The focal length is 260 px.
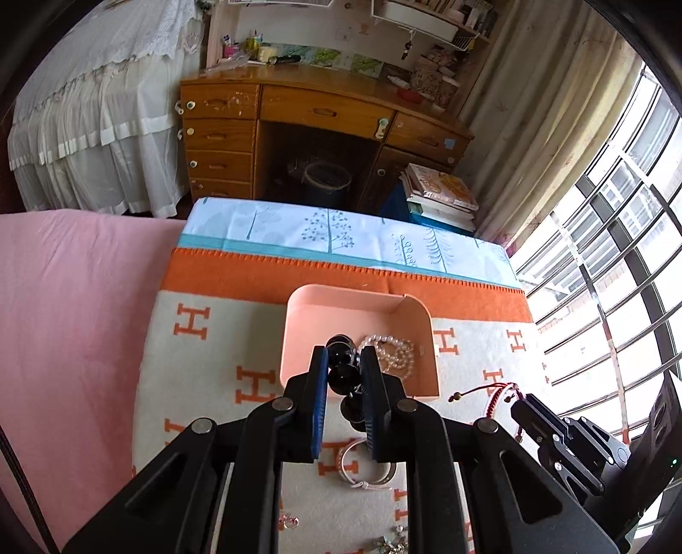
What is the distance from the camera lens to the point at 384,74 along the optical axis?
40.14 inches

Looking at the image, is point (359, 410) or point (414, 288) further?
point (414, 288)

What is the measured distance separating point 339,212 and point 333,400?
0.32 m

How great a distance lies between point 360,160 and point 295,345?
121.3cm

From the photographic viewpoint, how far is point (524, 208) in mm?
613

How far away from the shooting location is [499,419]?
0.31m

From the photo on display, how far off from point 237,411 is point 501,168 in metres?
1.02

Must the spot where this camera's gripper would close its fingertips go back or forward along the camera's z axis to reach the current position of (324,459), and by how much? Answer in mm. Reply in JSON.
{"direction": "forward", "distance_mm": 115}

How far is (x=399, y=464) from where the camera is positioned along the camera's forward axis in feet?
0.84

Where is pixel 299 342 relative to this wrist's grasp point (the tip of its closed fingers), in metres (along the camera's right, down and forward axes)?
(-0.049, 0.030, 0.181)

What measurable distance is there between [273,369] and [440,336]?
0.24m

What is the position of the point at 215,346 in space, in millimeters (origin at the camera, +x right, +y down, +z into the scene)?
(-149, 69, 284)

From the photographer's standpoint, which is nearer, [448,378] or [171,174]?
[448,378]

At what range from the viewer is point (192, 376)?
0.26 metres

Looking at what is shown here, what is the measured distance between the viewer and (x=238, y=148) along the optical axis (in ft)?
3.01

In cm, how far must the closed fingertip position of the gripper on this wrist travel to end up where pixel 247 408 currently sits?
18.9

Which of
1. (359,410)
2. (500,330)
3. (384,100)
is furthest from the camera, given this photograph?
(384,100)

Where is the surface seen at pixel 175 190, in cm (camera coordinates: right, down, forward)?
(-83.5, -50.2, 108.3)

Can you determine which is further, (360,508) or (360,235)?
(360,235)

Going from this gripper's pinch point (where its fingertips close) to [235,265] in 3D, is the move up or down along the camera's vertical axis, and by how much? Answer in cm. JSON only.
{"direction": "up", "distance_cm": 6.7}

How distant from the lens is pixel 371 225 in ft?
1.50

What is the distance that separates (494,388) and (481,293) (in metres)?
0.18

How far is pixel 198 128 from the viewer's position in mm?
806

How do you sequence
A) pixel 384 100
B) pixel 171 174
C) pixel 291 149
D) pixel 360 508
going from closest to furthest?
pixel 360 508
pixel 384 100
pixel 171 174
pixel 291 149

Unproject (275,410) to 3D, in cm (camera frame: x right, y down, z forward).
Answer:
(-1.9, 3.7, 7.2)

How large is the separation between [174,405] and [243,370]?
9.7 cm

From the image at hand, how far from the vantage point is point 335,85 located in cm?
75.8
